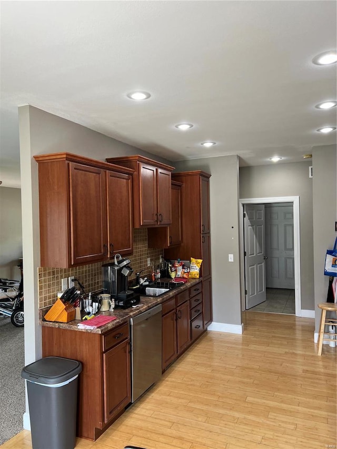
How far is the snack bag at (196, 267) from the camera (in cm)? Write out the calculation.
Edge pixels: (196, 258), (193, 278)
Physical size: about 29.0 cm
Apparent size = sqrt((196 - 193)^2 + (278 - 258)^2) = 20 px
Focal length: about 330 px
Depth = focal length * physical size / apparent size = 330 * 29.0 / 20 = 478.5 cm
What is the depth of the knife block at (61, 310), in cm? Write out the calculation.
Edge pixels: (44, 316), (75, 316)
Physical size: about 25.5 cm
Apparent size = 75 - 44 = 31 px
Depth = focal length * physical size / apparent size = 330 * 25.5 / 31 = 271.5 cm
